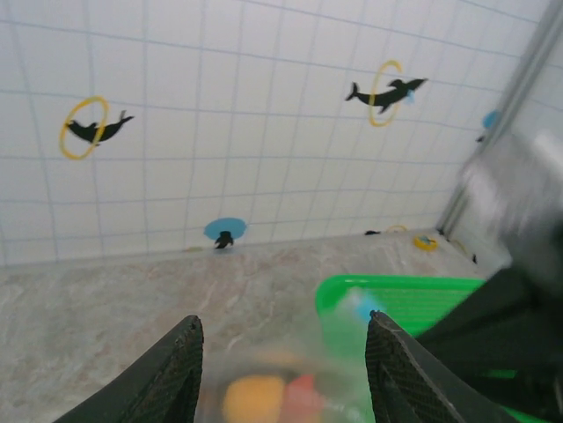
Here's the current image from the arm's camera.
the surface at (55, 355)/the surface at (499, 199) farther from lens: The surface at (55, 355).
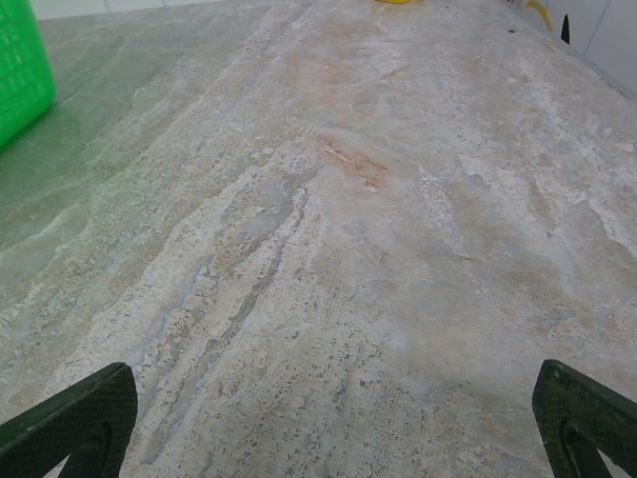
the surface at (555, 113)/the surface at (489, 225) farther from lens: The surface at (555, 113).
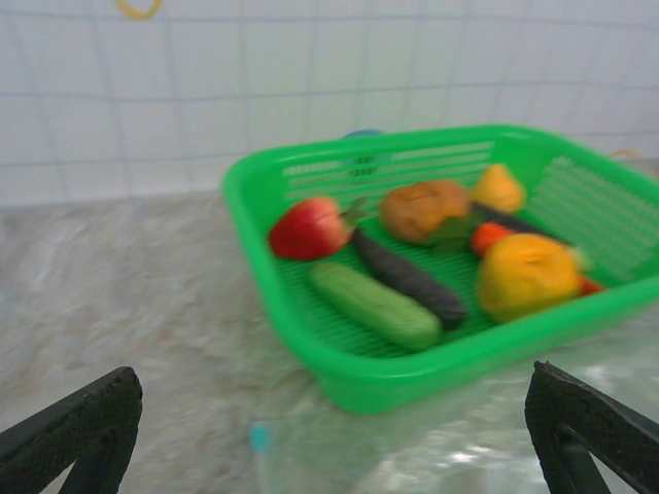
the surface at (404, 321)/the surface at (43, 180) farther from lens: The surface at (43, 180).
